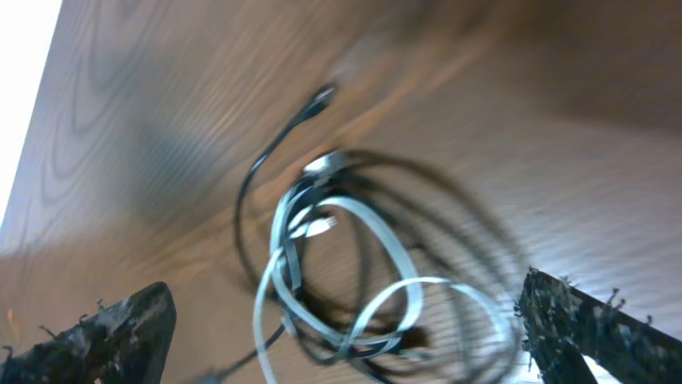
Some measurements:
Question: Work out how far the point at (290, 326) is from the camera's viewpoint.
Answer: around 10.9 inches

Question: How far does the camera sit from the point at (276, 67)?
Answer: around 9.3 inches

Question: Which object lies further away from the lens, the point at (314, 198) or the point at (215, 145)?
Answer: the point at (215, 145)

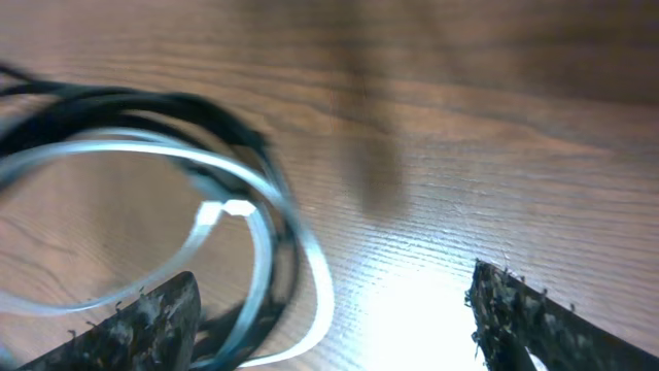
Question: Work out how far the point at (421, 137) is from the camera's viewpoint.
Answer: around 7.6 inches

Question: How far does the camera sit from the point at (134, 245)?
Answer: around 14.5 inches

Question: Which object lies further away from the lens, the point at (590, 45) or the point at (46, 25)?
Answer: the point at (46, 25)

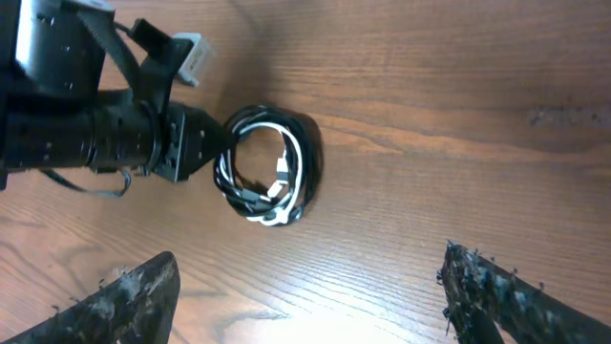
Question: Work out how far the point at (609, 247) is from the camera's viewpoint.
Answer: around 8.9 inches

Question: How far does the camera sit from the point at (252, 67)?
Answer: around 15.2 inches

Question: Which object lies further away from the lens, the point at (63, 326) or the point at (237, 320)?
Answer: the point at (237, 320)

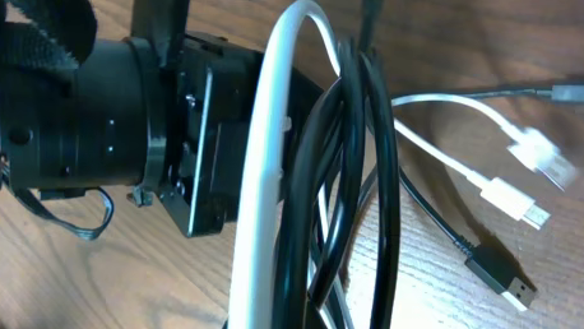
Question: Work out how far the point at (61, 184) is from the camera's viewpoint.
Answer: around 5.2 inches

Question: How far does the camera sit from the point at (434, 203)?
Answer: around 9.1 inches

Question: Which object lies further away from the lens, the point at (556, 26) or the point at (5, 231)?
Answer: the point at (5, 231)

